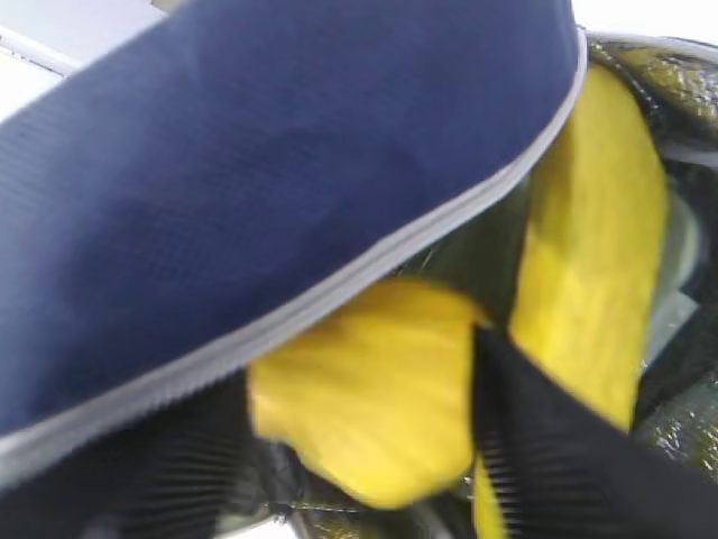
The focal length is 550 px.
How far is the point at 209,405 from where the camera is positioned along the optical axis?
0.099 meters

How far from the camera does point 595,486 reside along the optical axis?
6.9cm

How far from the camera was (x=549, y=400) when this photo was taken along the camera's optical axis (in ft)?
0.287

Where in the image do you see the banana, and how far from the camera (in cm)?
(595,246), 16.2 cm

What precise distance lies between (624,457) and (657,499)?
10 millimetres

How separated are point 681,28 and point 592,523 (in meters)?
0.257

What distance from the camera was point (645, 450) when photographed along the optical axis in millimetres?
74

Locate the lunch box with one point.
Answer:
(678, 264)

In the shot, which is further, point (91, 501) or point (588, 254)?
point (588, 254)

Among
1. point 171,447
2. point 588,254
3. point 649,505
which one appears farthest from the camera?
point 588,254

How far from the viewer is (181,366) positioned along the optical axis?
7.9 centimetres

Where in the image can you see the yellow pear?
(370, 394)

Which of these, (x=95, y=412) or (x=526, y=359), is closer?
(x=95, y=412)

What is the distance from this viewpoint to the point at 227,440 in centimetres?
11.2

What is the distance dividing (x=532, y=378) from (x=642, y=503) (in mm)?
33

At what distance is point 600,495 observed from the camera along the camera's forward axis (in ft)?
0.222

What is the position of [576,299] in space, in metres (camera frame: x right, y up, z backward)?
(0.062, -0.015, -0.161)

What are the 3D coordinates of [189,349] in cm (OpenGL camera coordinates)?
(-2.4, -1.4, -7.8)

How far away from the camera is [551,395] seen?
0.290 feet
